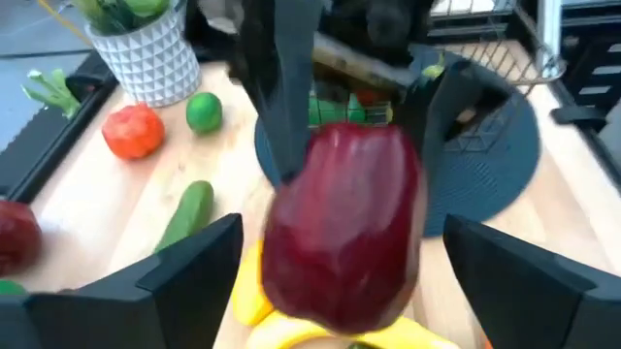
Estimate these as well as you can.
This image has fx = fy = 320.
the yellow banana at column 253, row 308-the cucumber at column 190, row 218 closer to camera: The yellow banana.
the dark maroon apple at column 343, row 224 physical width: 5.4 cm.
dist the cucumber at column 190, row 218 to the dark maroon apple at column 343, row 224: 27.5 cm.
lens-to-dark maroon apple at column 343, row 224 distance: 10.2 cm.
